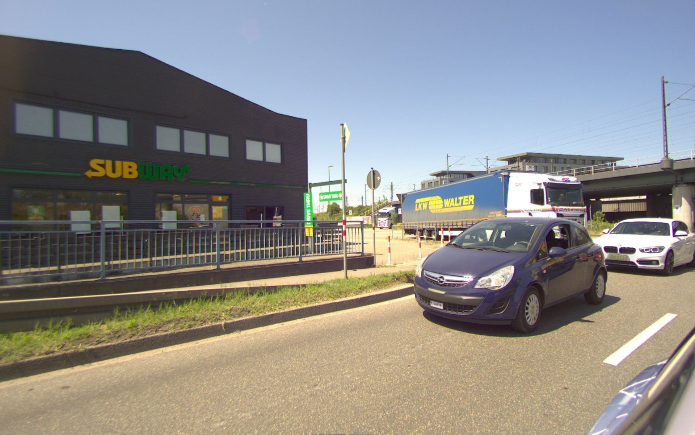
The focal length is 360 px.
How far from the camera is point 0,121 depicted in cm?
1202

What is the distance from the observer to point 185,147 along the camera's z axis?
16.5 metres

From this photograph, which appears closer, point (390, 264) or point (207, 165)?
point (390, 264)

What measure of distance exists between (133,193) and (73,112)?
344 centimetres

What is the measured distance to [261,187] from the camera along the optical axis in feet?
62.9

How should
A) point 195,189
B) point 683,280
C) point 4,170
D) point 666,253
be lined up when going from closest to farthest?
point 683,280
point 666,253
point 4,170
point 195,189

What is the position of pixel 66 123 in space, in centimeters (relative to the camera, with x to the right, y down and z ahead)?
(-1029, -322, 1336)

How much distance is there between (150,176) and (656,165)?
152 feet

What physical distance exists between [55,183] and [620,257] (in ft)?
59.9

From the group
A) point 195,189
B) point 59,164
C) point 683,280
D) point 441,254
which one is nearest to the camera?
point 441,254

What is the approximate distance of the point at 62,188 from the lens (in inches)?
518

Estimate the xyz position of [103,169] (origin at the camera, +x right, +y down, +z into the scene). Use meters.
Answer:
(-9.29, -1.63, 13.94)

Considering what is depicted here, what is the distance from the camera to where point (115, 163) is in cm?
1424

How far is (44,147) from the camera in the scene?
12.8 m

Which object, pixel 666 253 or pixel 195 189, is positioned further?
pixel 195 189

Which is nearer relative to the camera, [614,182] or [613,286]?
[613,286]

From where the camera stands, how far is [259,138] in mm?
19151

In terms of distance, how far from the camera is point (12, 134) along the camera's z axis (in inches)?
481

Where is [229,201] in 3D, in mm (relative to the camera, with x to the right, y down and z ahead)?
(-5657, -581, 17900)

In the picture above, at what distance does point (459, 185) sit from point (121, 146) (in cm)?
1971

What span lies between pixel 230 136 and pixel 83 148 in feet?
20.3

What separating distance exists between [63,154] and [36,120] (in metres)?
1.34

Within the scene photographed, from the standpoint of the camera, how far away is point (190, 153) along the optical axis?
16.6 meters
